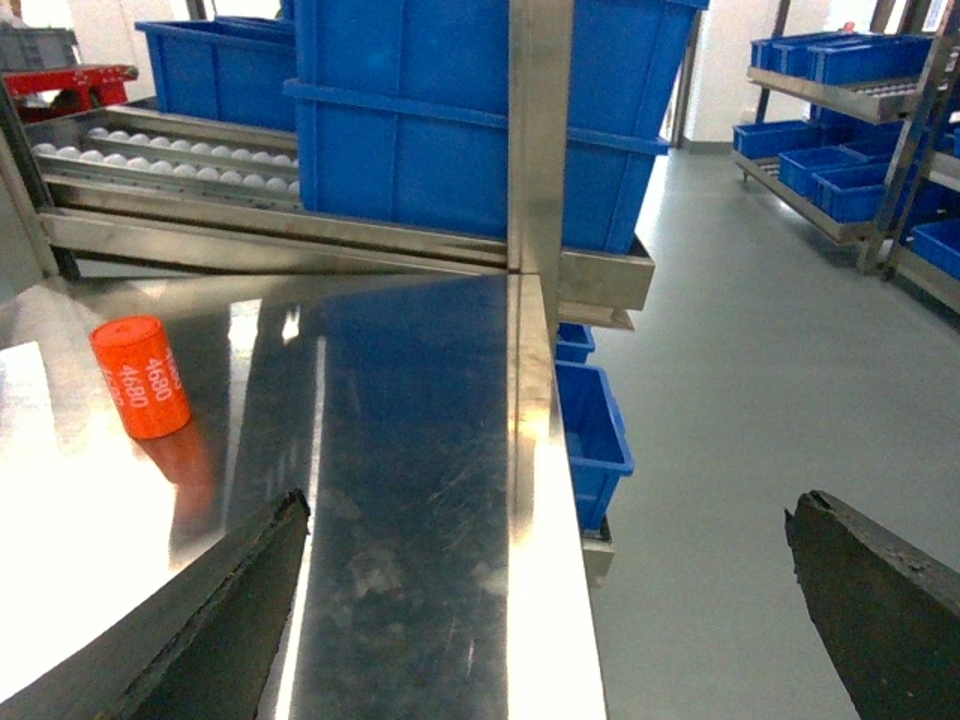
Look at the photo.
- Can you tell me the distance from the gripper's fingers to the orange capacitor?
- 418 mm
